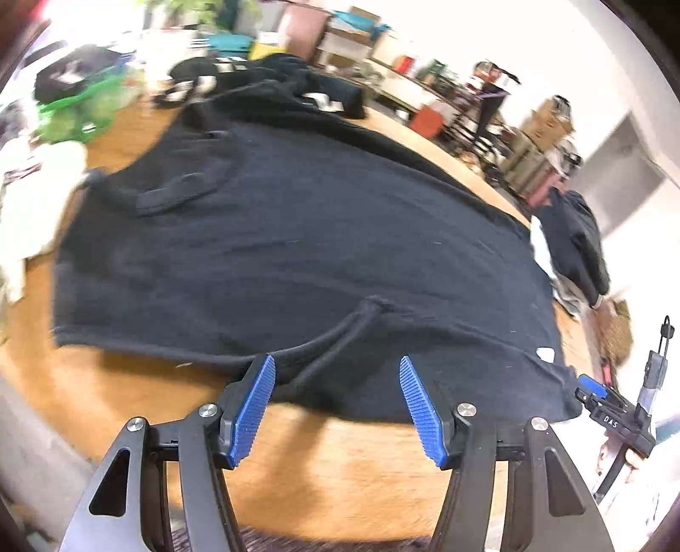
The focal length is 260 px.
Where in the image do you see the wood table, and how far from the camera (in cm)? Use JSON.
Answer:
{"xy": [383, 476], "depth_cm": 13.5}

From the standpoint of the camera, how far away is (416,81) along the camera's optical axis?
161.9cm

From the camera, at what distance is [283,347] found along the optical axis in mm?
154

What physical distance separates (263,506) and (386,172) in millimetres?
364

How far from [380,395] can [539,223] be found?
571mm

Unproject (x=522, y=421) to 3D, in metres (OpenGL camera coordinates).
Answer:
(0.199, -0.141, -0.202)

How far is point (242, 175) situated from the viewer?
0.703 feet

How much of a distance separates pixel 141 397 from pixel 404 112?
247.2 cm

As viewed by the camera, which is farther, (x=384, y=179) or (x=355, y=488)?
(x=384, y=179)

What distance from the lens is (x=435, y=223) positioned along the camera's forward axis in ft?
0.987

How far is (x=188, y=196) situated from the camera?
175mm

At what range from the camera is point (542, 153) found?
5.915 feet

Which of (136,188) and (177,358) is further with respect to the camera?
(136,188)

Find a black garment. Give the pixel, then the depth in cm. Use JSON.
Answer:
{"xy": [298, 238], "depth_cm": 20.2}

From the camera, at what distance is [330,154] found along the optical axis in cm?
28.7

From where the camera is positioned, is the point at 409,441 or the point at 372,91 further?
the point at 372,91

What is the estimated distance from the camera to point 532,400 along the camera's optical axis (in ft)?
0.736

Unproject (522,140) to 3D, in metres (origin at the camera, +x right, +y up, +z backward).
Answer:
(1.829, 1.476, -1.794)

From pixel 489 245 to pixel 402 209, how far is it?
17.2 cm
